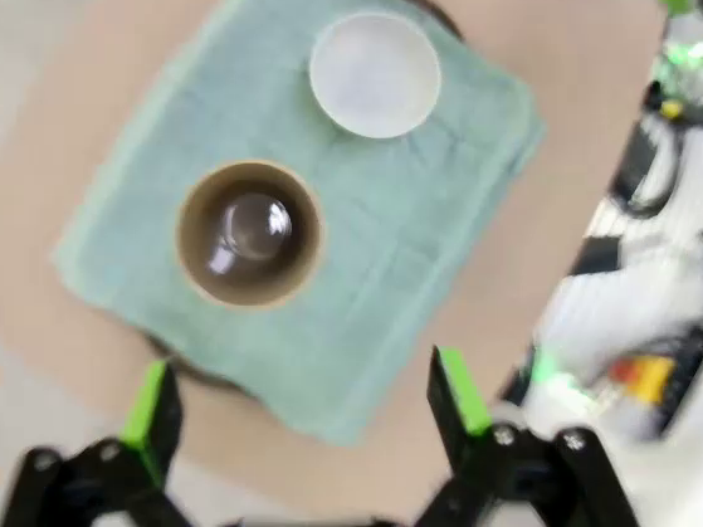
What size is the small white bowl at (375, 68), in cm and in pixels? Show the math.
True size: about 11.6 cm
Edge pixels: (309, 75), (440, 75)
Size in pixels = 440 - 309 = 131 px
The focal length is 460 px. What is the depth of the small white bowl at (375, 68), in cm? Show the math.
Distance from the camera = focal length * true size / size in pixels = 460 * 11.6 / 131 = 40.7 cm
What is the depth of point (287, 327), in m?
0.42
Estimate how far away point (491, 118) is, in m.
0.44
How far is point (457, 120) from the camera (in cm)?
43.6
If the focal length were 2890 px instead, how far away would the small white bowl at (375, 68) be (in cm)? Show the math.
Distance from the camera = focal length * true size / size in pixels = 2890 * 11.6 / 131 = 255.9 cm
